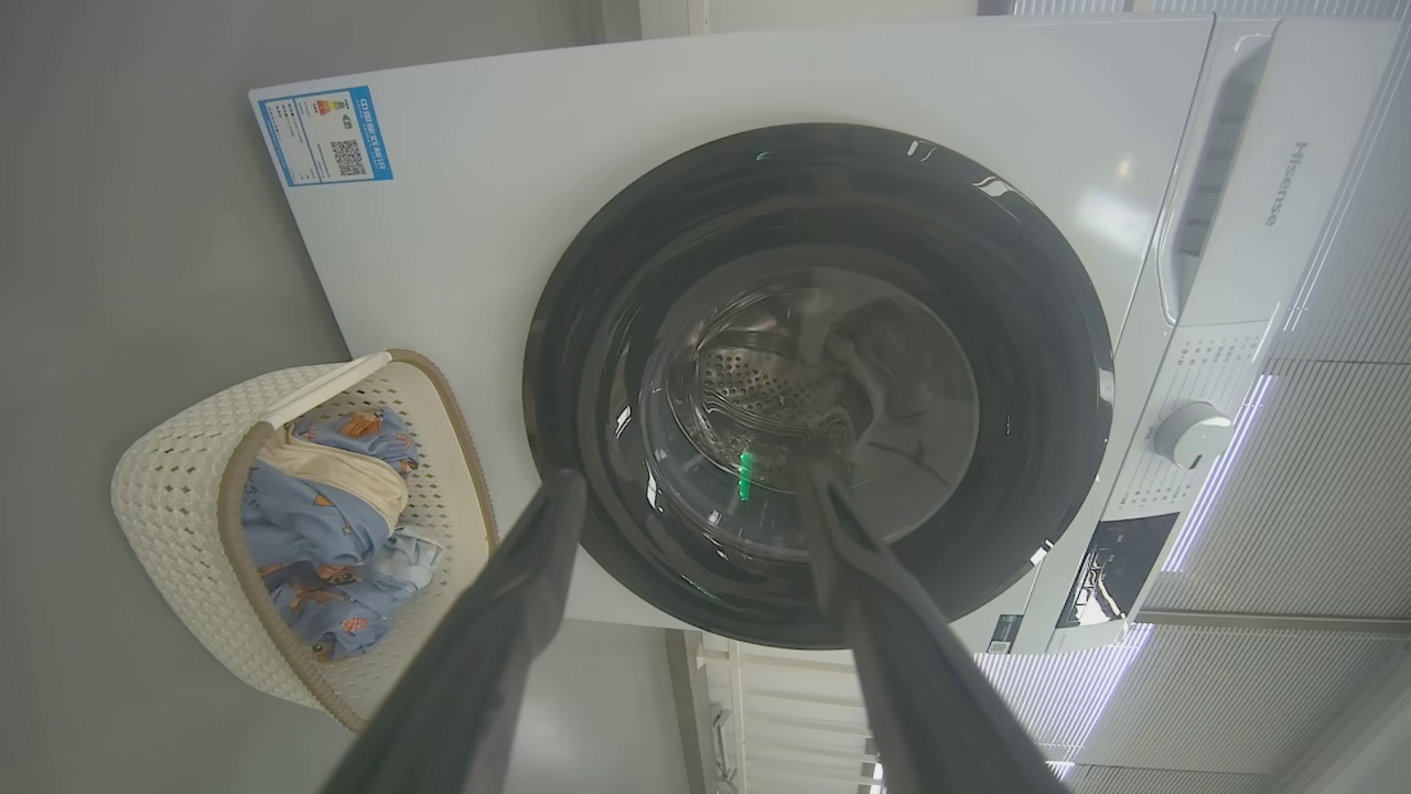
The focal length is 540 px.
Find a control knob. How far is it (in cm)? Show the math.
Pixel: (1191, 433)
Edges: (1174, 462), (1214, 407)
Size in the image = √((1214 - 1174)² + (462 - 407)²) = 68 px
Real size ≈ 5.3 cm
Depth = focal length · real size / size in the image = 540 · 5.3 / 68 = 42.1 cm
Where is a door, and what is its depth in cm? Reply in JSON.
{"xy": [1025, 332], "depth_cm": 39.4}
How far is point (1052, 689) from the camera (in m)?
2.106
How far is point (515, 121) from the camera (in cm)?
39.2
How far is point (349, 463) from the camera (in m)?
0.442
